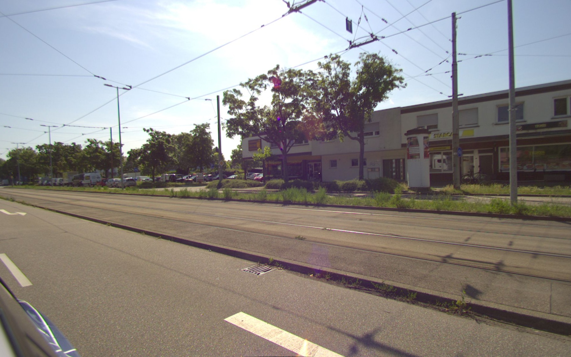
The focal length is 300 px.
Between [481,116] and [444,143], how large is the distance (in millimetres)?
3208

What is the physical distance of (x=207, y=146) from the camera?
47.5 m

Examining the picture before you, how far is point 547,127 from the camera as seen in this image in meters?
20.8

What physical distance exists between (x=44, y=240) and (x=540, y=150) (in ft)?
98.7

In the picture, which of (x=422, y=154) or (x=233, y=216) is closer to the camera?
(x=233, y=216)

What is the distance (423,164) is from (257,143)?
23599mm

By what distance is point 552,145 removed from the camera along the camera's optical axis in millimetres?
25649

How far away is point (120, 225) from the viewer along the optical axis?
971cm

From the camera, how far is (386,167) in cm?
3067

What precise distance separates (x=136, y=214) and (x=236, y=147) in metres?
56.1

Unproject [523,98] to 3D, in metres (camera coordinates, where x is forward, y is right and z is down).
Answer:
(21.54, 17.63, -5.56)

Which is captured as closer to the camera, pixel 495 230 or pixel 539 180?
pixel 495 230

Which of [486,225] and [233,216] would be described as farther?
[233,216]

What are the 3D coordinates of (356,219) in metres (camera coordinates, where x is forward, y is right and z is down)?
(9.21, 2.35, 1.27)

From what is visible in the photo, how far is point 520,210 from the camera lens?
833 centimetres

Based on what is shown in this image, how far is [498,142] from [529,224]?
2061cm

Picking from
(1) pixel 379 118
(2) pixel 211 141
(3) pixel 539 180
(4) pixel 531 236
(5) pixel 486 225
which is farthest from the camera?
(2) pixel 211 141

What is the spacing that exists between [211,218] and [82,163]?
223ft

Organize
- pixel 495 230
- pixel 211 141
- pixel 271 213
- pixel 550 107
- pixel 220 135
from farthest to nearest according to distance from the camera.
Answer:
pixel 211 141 > pixel 220 135 > pixel 550 107 > pixel 271 213 > pixel 495 230

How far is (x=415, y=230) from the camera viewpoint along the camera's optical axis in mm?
7178

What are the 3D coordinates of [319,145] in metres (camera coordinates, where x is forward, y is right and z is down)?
(33.20, 4.26, -3.47)

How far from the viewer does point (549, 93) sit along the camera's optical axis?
20659 mm

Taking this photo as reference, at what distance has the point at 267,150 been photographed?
38538 mm
